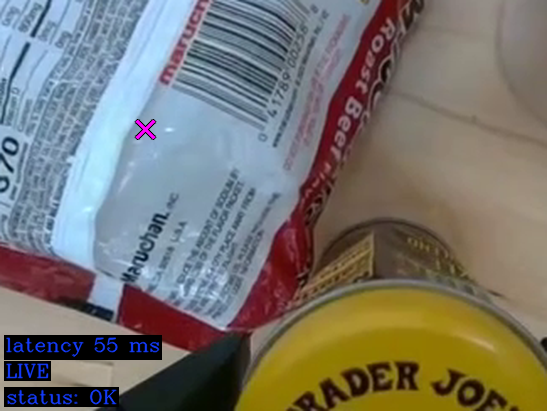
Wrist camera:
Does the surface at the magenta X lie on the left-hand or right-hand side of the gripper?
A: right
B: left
B
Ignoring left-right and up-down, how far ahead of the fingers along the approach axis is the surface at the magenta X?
2.1 centimetres.
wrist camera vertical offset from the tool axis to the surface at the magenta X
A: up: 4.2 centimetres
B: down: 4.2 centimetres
A
